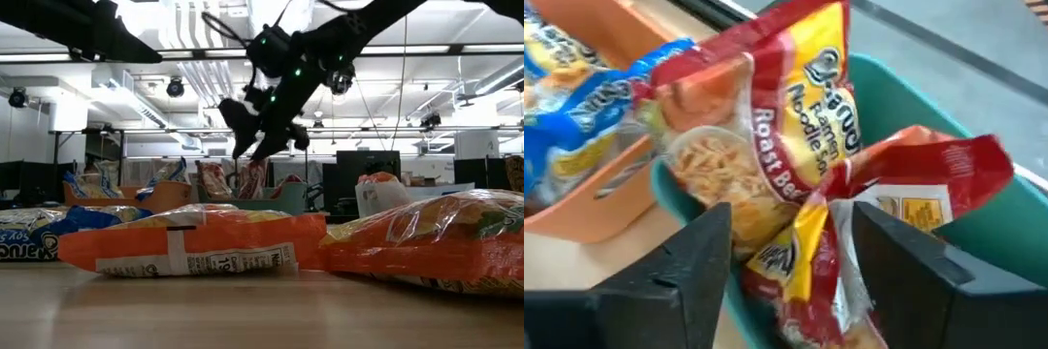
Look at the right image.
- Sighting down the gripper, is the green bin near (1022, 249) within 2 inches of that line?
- No.
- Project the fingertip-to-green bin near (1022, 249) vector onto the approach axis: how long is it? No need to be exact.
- Around 1 inch forward.
